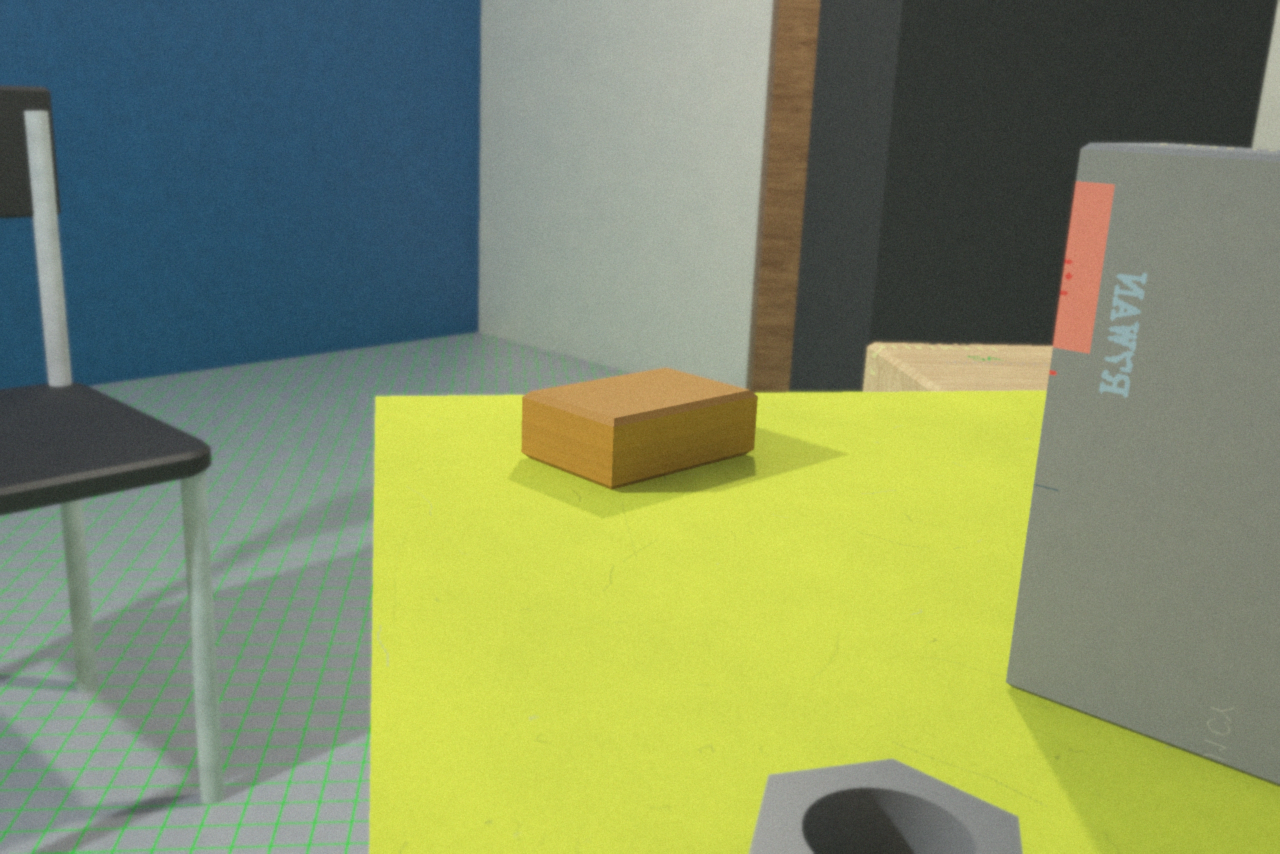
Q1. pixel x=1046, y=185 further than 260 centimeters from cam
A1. no

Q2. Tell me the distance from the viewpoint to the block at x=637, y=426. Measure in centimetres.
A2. about 25.6 centimeters

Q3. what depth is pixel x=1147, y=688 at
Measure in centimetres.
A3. about 16.2 centimeters

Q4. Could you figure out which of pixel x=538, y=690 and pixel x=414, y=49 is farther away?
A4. pixel x=414, y=49

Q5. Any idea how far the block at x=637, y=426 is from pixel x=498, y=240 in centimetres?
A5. about 405.7 centimeters

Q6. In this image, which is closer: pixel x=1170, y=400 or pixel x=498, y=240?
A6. pixel x=1170, y=400

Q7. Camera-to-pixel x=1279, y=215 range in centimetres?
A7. about 14.2 centimeters

